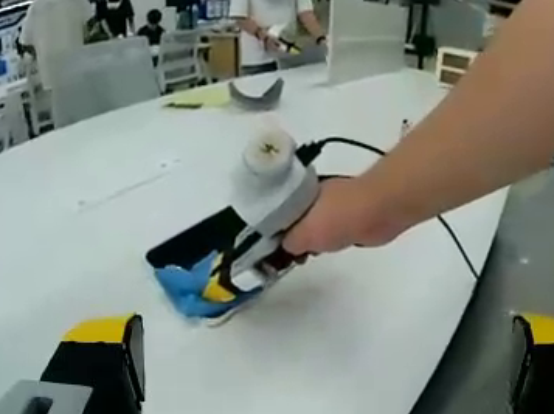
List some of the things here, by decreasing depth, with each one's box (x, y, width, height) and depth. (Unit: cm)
- white chair: [157, 31, 49, 60], 294.0 cm
- white chair: [436, 47, 42, 40], 143.3 cm
- white chair: [327, 37, 78, 47], 138.2 cm
- yellow paper: [166, 85, 64, 22], 113.0 cm
- gray curved object: [228, 78, 56, 32], 100.5 cm
- white chair: [48, 39, 112, 90], 95.2 cm
- blue cloth: [155, 251, 107, 68], 33.0 cm

